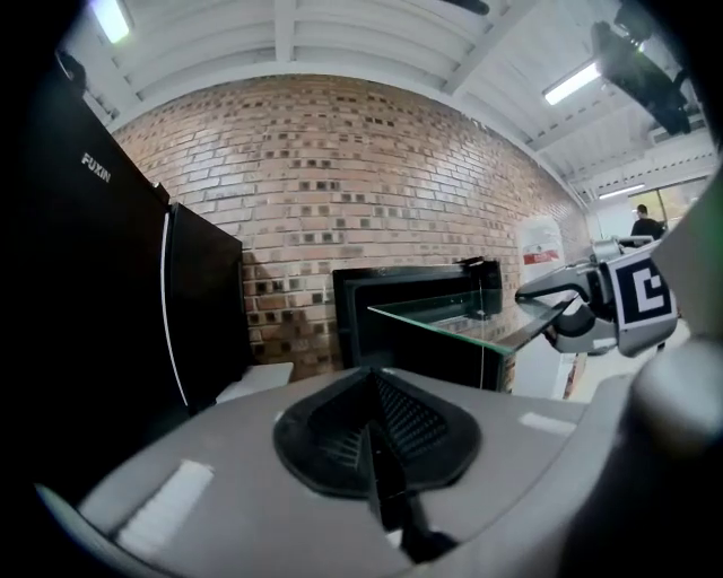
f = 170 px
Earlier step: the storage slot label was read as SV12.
What distance separates the spot at (296, 327) from the camera? Use a full sentence. The distance from the camera to the spot at (296, 327) is 61.4 centimetres.
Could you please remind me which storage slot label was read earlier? The storage slot label was read as SV12.
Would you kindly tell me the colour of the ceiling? White
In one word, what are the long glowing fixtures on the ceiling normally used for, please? Lighting
What's the camera's distance to the brick wall at (340, 169)? Tell me briefly. The brick wall at (340, 169) sits 65.6 centimetres from the camera.
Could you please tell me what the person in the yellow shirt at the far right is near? The person's top is dark, not yellow.
